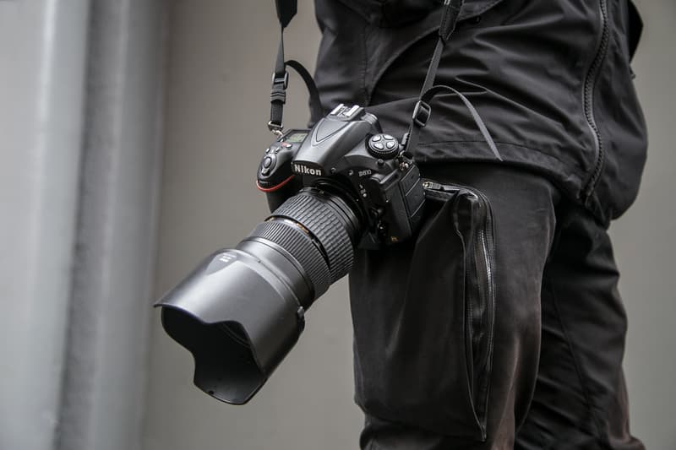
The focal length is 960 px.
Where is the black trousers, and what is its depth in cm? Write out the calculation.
Pixel: (517, 340)
Opposite edges: (360, 439), (608, 244)
Size in pixels = √((608 − 360)² + (439 − 244)²) = 315 px
True size ≈ 29.8 cm
Distance = focal length × true size / size in pixels = 960 × 29.8 / 315 = 90.8 cm
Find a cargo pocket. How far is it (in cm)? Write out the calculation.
Pixel: (429, 318)
Opposite edges: (417, 425), (447, 187)
Size in pixels = √((447 − 417)² + (425 − 187)²) = 240 px
True size ≈ 22.1 cm
Distance = focal length × true size / size in pixels = 960 × 22.1 / 240 = 88.4 cm
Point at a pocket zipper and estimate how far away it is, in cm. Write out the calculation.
Pixel: (486, 291)
Opposite edges: (471, 187), (483, 438)
Size in pixels = √((483 − 471)² + (438 − 187)²) = 251 px
True size ≈ 22.8 cm
Distance = focal length × true size / size in pixels = 960 × 22.8 / 251 = 87.2 cm
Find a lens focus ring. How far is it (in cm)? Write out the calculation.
Pixel: (322, 228)
Opposite edges: (297, 195), (351, 268)
Size in pixels = √((351 − 297)² + (268 − 195)²) = 91 px
True size ≈ 8.4 cm
Distance = focal length × true size / size in pixels = 960 × 8.4 / 91 = 88.6 cm
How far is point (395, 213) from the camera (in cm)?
89.2
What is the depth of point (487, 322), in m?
0.87
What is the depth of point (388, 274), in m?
0.93
